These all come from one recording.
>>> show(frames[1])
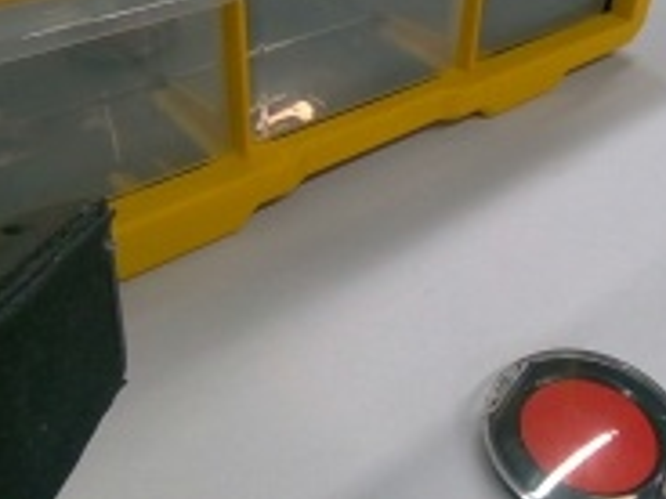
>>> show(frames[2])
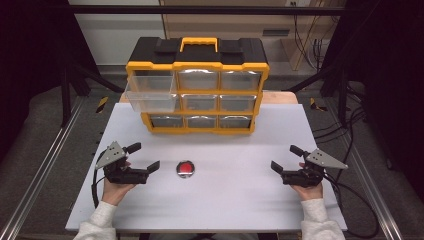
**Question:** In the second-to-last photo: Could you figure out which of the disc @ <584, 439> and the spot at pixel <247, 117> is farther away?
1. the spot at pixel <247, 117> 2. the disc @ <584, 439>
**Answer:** 1

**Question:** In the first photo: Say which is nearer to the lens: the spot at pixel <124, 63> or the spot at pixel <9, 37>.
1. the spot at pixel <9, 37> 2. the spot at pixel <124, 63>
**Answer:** 1

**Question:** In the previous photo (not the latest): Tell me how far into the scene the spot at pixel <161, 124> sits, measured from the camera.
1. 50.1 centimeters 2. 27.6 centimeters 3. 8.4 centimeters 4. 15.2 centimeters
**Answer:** 2

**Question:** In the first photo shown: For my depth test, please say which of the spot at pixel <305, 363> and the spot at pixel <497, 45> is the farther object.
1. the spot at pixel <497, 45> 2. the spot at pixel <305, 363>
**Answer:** 1

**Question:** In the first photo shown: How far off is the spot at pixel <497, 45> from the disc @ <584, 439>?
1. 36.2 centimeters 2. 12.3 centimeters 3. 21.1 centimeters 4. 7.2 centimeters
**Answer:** 3

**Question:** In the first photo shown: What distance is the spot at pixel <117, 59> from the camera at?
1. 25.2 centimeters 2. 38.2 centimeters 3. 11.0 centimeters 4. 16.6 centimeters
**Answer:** 1

